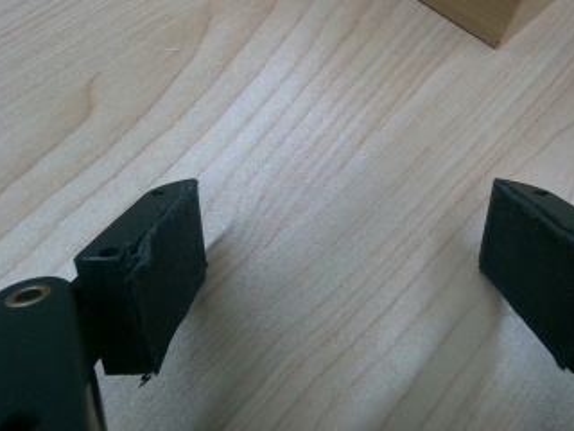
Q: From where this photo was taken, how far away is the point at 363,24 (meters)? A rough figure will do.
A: It's roughly 0.14 meters from the lens.
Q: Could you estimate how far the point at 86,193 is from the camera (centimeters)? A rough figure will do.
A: Depth: 12 centimeters.
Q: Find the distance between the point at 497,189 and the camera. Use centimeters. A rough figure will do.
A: Roughly 8 centimeters from the viewpoint.
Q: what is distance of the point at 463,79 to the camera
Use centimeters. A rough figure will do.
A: 13 centimeters from the camera.
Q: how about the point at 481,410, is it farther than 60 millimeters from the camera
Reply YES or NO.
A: YES.
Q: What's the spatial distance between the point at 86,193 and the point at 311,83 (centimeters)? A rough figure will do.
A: 8 centimeters or so.
